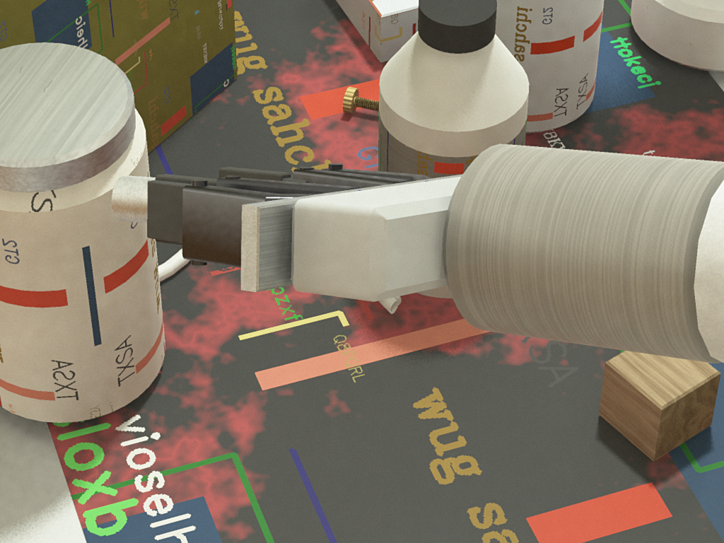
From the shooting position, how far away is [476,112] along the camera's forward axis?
0.771 m

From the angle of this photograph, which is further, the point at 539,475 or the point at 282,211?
the point at 539,475

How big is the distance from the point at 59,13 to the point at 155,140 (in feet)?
0.367

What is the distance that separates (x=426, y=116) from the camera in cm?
77.3

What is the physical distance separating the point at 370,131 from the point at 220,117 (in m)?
0.069

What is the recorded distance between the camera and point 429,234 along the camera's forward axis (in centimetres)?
53.2

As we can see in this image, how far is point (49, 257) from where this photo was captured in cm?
71.5

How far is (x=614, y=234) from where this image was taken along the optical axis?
0.506 m

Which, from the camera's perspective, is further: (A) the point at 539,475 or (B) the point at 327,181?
(A) the point at 539,475

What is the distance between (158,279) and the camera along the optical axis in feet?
2.539

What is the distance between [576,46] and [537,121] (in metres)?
0.041

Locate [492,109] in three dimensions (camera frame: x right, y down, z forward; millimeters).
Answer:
(50, -62, 774)

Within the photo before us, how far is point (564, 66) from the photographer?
881 millimetres

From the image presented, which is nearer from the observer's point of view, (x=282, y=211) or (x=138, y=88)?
(x=282, y=211)

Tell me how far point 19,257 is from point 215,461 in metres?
0.116

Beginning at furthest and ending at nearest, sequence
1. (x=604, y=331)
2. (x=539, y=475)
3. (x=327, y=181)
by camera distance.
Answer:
1. (x=539, y=475)
2. (x=327, y=181)
3. (x=604, y=331)

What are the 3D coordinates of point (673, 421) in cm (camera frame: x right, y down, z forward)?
(11.8, 5.7, 75.9)

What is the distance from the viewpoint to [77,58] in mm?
730

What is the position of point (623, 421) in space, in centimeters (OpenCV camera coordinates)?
(10.1, 5.8, 77.4)

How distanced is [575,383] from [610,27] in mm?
238

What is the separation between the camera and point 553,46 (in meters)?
0.871

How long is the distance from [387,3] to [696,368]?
263 millimetres

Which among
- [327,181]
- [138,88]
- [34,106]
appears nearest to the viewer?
[327,181]
